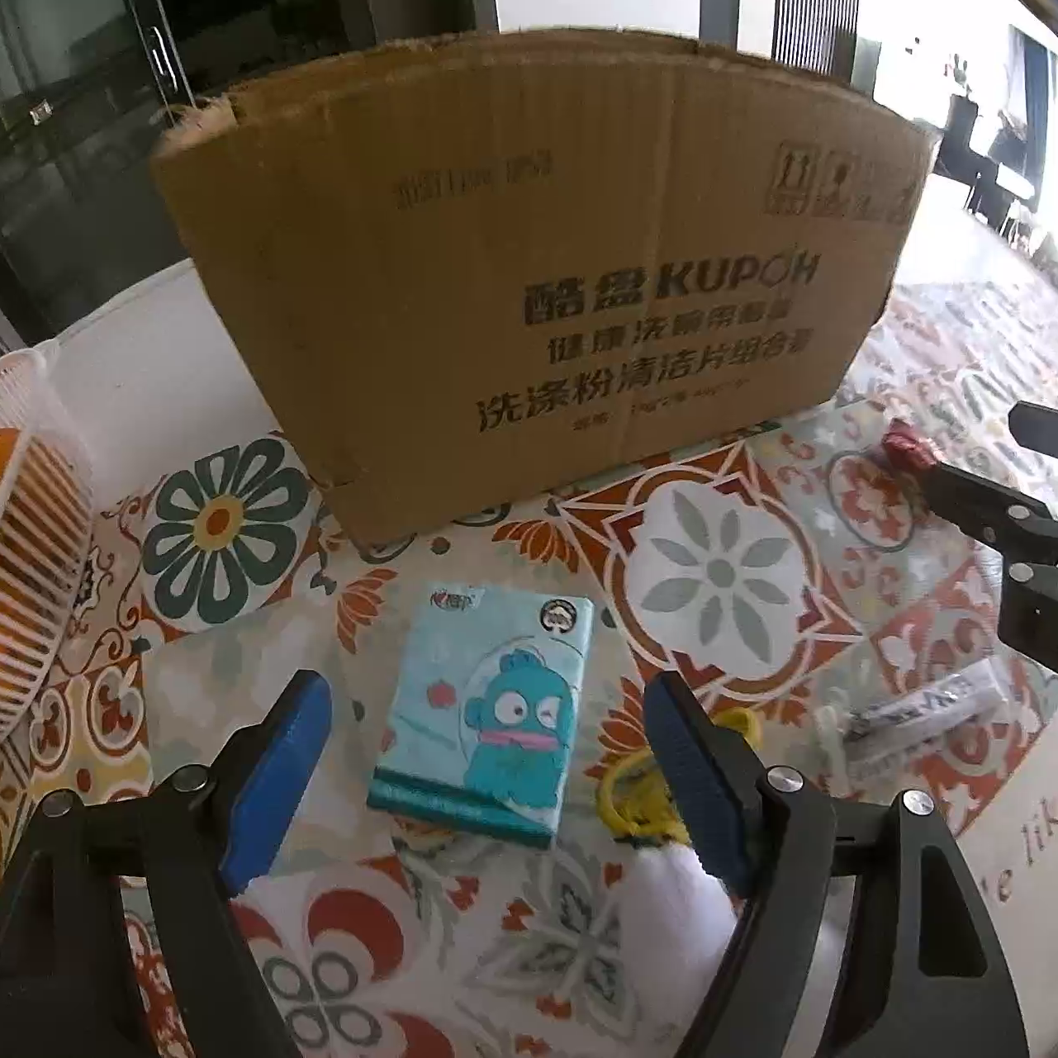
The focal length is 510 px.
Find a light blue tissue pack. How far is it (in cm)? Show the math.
Location: (485, 712)
Edges: (397, 684), (575, 726)
Size in the image = sqrt((575 - 397)^2 + (726 - 684)^2) = 183 px
Physical size ≈ 5.0 cm
Depth = focal length * physical size / size in the image = 510 * 5.0 / 183 = 13.9 cm
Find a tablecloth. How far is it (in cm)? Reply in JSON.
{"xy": [724, 563], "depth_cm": 17.1}
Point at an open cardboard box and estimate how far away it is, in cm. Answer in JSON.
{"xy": [543, 299], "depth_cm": 11.0}
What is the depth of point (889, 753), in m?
0.121
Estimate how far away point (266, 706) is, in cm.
16.2
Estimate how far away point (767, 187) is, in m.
0.090
